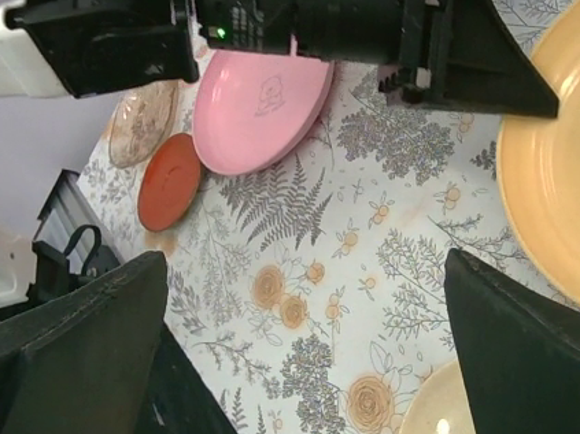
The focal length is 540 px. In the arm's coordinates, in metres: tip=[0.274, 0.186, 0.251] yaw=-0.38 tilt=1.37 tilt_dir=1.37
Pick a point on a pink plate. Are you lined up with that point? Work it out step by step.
Pink plate: pixel (259, 103)
Going straight down, the gripper lands at: (569, 354)
Error right in the image ≈ -0.259 m
Error up in the image ≈ 0.278 m
Image right, in the arm's axes = (cos(yaw), sin(yaw)) = (cos(-0.38), sin(-0.38)) = (0.929, -0.371)
Image up, in the arm's axes = (-sin(yaw), cos(yaw)) = (0.371, 0.929)
Move = error right × image right + error up × image up = -0.259 × (0.929, -0.371) + 0.278 × (0.371, 0.929) = (-0.137, 0.354) m
Goal = tip + move = (0.274, 0.186) + (-0.137, 0.354) = (0.137, 0.540) m
Distance to move = √((-0.137)² + 0.354²) = 0.380 m
Lined up (within 0.02 m)? 0.380 ≥ 0.02, so no
